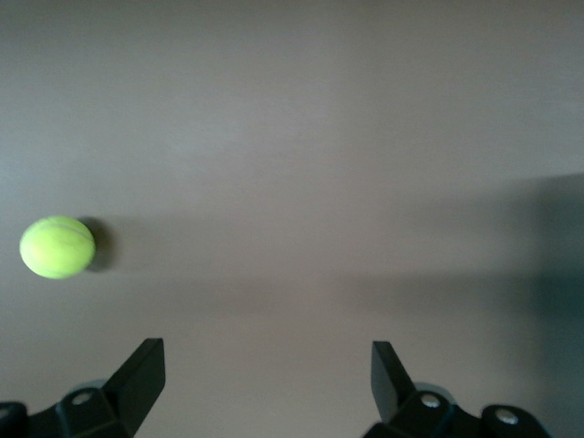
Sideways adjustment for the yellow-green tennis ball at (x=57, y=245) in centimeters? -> left 22.3
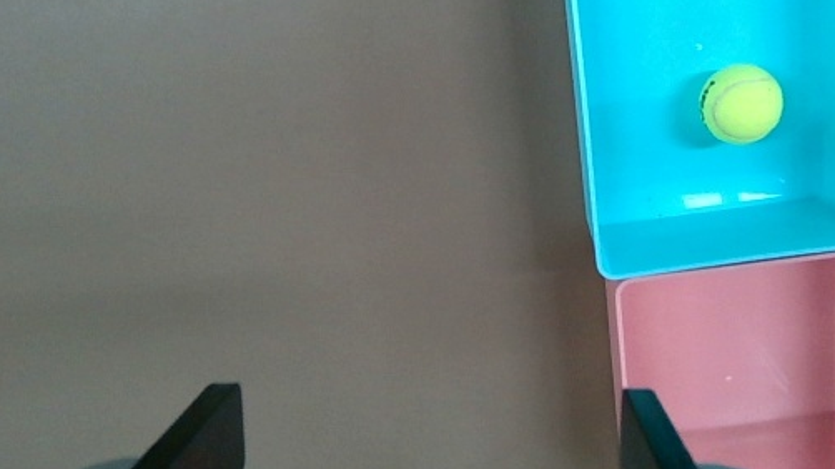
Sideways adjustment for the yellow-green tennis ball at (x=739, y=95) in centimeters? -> right 22.3
